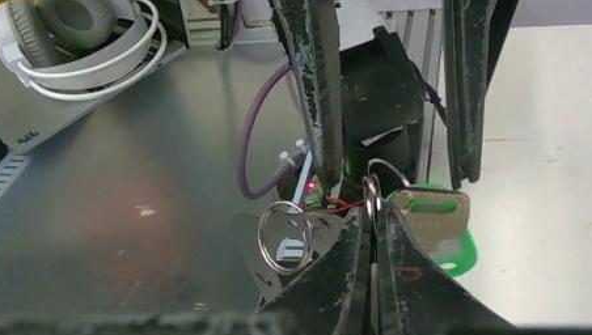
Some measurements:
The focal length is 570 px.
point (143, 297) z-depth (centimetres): 51.0
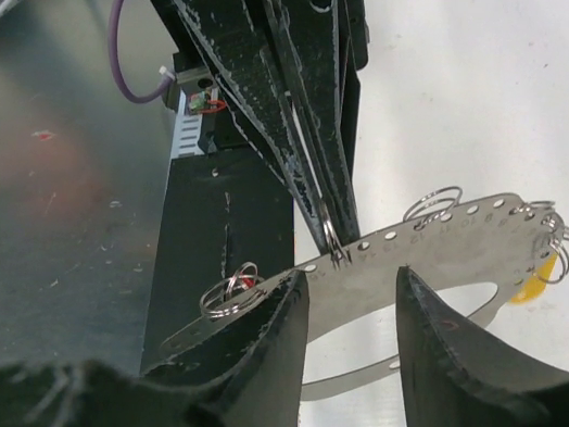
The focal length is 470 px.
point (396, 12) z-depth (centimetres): 54.6
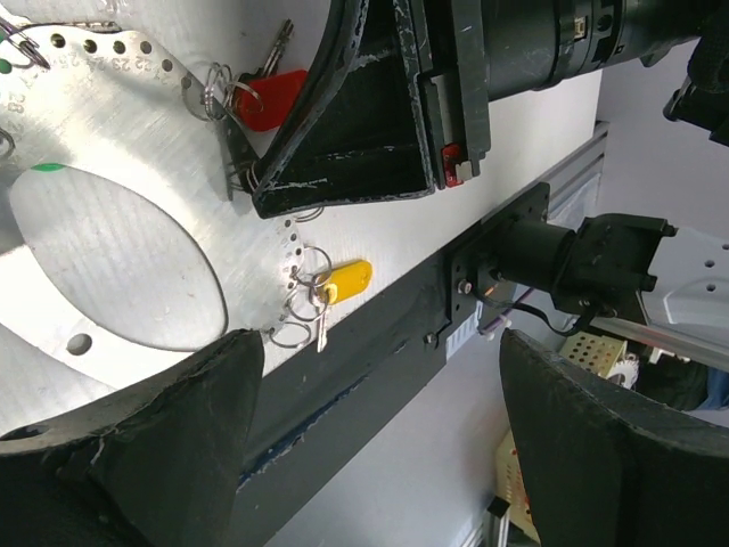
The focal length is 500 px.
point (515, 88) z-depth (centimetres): 20.1
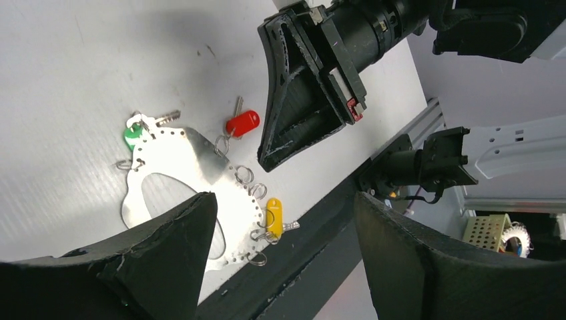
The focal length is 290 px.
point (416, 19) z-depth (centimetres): 24.0
